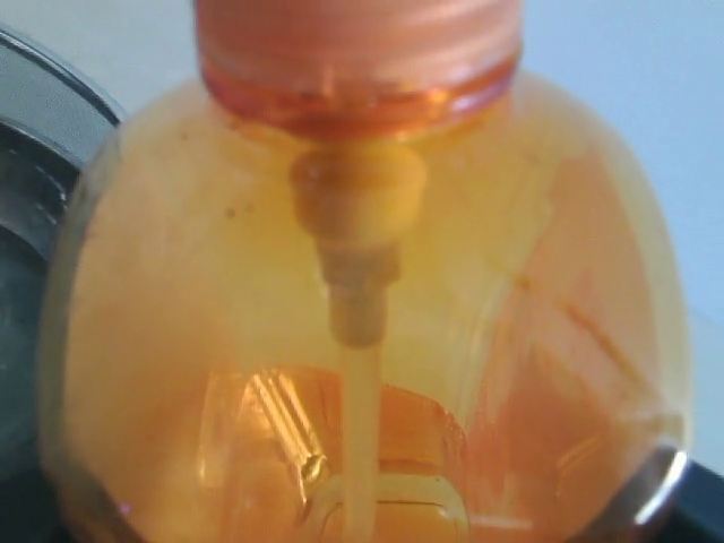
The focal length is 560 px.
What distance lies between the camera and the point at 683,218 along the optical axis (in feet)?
1.438

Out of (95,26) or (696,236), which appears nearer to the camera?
(95,26)

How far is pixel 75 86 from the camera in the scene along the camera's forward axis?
8.61 inches

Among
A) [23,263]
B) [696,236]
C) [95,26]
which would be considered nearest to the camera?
[23,263]

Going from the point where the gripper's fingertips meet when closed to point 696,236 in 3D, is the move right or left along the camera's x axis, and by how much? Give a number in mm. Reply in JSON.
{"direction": "right", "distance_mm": 266}

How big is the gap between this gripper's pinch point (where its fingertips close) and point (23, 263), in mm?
145

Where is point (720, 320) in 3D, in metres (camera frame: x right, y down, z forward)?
(0.315, 0.064, 0.493)

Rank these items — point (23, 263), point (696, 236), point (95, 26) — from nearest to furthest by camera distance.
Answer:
point (23, 263)
point (95, 26)
point (696, 236)

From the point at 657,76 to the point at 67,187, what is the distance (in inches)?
14.18

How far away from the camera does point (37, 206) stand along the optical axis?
198 millimetres

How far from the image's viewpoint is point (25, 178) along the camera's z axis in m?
0.196

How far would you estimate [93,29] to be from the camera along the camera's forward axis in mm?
346

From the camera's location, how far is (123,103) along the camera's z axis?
32.2cm

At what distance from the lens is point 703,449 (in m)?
0.385

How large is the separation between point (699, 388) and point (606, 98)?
23.1 cm

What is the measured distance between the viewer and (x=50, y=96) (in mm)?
211

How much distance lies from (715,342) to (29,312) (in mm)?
515

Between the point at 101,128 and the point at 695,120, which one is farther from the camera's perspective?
the point at 695,120

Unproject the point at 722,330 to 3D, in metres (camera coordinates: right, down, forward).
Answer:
(0.322, 0.074, 0.500)

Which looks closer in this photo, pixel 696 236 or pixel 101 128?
pixel 101 128

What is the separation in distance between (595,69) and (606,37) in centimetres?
2.2

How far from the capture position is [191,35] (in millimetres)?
390

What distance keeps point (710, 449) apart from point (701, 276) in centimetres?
14.7

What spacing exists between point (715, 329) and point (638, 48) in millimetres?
277

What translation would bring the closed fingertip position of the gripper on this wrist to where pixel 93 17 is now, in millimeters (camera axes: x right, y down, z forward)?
(-167, -176, 232)

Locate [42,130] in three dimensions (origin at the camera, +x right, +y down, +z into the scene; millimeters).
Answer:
(-114, -42, 202)
